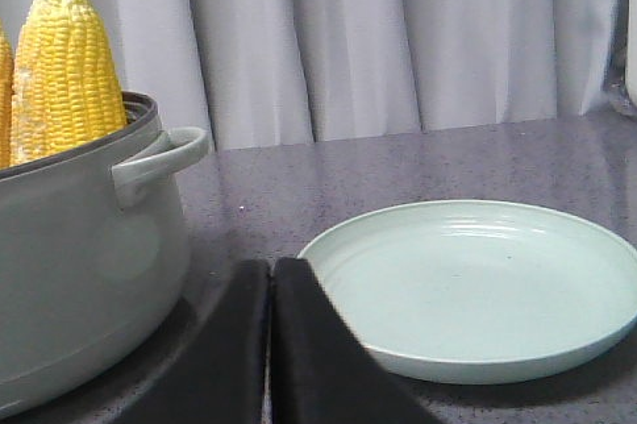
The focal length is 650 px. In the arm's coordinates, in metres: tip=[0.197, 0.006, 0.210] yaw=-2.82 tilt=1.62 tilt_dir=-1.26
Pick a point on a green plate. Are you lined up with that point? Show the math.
Green plate: at (482, 282)
Spot straight below the gripper: below the image
Error right in the image ~ 0.113 m
Error up in the image ~ 0.254 m
Image right, in the arm's axes = (cos(yaw), sin(yaw)) = (cos(-2.82), sin(-2.82)) = (-0.949, -0.316)
Image up, in the arm's axes = (-sin(yaw), cos(yaw)) = (0.316, -0.949)
Move = error right * image right + error up * image up = 0.113 * (-0.949, -0.316) + 0.254 * (0.316, -0.949) = (-0.027, -0.277) m
Target = tip + move = (0.197, 0.006) + (-0.027, -0.277) = (0.170, -0.271) m
Length of the move = sqrt((-0.027)**2 + (-0.277)**2) = 0.278 m
Lined up (within 0.02 m)? 0.278 >= 0.02, so no
